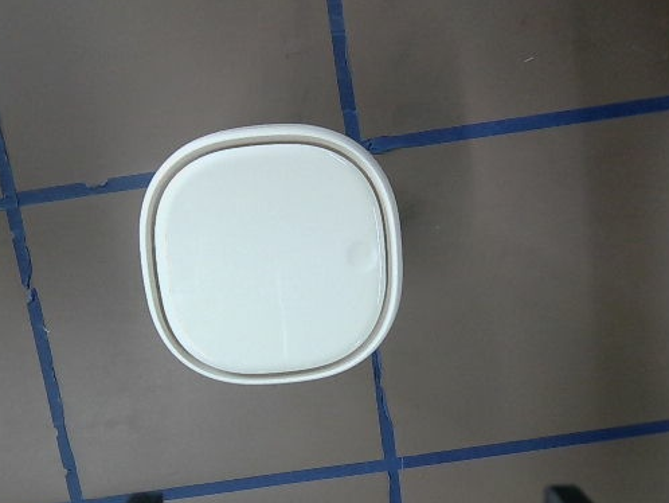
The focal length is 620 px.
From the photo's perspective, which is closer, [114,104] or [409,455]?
[114,104]

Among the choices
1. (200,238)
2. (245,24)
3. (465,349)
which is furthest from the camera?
(465,349)

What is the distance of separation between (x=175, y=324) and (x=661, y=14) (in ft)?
1.243

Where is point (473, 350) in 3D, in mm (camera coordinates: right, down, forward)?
(102, 73, 461)

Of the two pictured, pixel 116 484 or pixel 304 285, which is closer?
pixel 304 285

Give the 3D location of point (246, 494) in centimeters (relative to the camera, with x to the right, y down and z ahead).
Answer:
(-6.8, 18.7, 46.9)

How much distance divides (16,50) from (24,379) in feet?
0.763

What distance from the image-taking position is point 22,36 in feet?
1.347

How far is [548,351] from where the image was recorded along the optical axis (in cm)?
46.4

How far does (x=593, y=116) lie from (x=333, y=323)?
254 millimetres

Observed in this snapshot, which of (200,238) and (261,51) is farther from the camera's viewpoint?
(261,51)

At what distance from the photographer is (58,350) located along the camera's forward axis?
1.459ft

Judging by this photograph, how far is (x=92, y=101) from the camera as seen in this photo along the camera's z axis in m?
0.419

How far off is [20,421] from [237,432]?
0.531ft

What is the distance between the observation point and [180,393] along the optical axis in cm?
45.4

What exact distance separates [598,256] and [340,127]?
207mm

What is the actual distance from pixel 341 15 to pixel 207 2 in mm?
90

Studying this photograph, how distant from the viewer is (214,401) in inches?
17.98

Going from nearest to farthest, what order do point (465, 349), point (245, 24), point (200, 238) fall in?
point (200, 238)
point (245, 24)
point (465, 349)

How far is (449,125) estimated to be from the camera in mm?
435

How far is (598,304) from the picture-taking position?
460 mm

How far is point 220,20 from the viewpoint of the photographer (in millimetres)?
416

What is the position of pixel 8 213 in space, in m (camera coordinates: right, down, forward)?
(-0.228, -0.027, 0.426)
